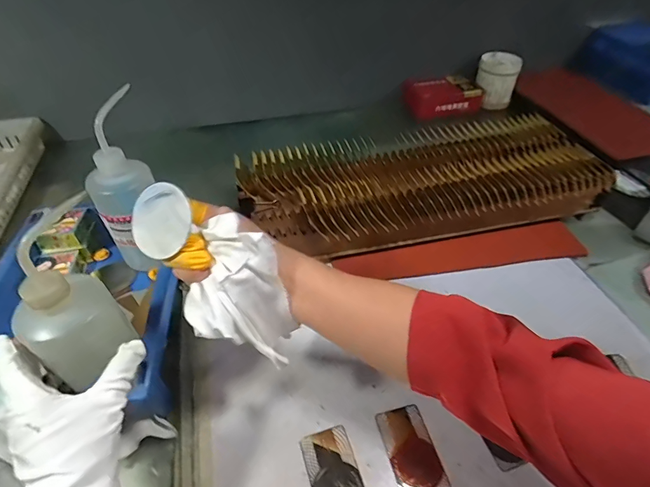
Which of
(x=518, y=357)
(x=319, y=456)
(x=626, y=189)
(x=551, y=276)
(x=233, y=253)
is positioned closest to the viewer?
(x=518, y=357)

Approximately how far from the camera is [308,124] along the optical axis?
94.4cm

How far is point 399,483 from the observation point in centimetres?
38.0

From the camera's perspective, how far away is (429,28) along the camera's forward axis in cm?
77.4

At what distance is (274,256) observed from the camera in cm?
33.5

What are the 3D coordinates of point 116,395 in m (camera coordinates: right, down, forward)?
(-0.161, 0.117, 0.306)

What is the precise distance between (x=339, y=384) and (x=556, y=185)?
433 mm

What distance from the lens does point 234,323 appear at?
32.9 cm

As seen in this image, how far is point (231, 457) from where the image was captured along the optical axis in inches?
15.69

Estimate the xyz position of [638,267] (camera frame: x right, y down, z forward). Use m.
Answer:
(0.457, 0.035, 0.568)

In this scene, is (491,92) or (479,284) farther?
(491,92)

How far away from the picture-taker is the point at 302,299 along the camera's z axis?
340 millimetres

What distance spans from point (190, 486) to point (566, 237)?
0.615m

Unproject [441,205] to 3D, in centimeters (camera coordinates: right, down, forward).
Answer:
(16.2, -5.3, 54.7)

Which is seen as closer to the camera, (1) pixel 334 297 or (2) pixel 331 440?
(1) pixel 334 297

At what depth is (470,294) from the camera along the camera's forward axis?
57.2 centimetres

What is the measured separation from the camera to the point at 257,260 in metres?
0.322

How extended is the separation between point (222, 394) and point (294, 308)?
0.175 metres

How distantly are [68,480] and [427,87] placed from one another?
91.0 centimetres

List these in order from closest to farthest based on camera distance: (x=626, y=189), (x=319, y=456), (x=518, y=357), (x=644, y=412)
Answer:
1. (x=644, y=412)
2. (x=518, y=357)
3. (x=319, y=456)
4. (x=626, y=189)

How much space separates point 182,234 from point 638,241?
26.41 inches

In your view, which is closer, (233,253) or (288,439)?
(233,253)

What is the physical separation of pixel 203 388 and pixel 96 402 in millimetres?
163
